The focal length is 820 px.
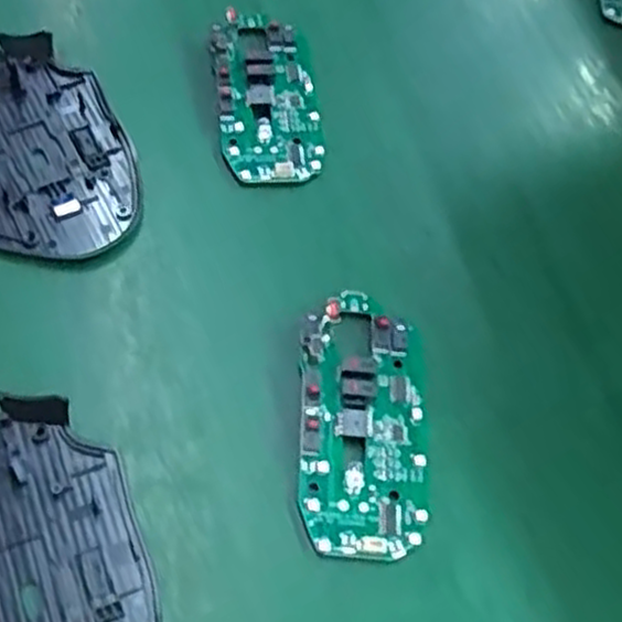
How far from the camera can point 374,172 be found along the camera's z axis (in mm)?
362

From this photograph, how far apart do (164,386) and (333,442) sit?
65mm

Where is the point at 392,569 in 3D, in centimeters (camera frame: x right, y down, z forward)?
(2.6, 8.6, 28.1)

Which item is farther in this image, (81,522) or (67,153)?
(67,153)

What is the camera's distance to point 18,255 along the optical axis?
31.6 centimetres

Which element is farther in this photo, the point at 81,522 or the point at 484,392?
the point at 484,392

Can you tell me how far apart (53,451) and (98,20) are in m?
0.218

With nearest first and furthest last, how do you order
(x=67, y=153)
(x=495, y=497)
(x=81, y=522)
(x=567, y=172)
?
(x=81, y=522) < (x=495, y=497) < (x=67, y=153) < (x=567, y=172)

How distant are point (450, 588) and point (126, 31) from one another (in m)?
0.280

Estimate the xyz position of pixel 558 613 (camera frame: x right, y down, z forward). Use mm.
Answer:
(82, 101, 287)

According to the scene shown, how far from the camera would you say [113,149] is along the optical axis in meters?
0.344

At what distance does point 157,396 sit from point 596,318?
0.179 metres

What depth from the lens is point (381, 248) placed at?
1.123ft

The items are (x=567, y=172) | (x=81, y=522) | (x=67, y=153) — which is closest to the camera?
(x=81, y=522)

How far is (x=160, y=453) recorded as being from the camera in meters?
0.288

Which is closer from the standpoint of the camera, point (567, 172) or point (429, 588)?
point (429, 588)

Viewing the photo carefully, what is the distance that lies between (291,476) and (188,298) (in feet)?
0.267

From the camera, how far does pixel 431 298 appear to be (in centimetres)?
33.5

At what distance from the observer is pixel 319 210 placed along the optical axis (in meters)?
0.348

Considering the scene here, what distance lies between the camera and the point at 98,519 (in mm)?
273

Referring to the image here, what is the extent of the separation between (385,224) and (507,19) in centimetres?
15.0

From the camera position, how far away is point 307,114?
36.4 centimetres

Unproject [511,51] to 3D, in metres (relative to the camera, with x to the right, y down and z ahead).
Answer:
(0.099, -0.130, 0.414)
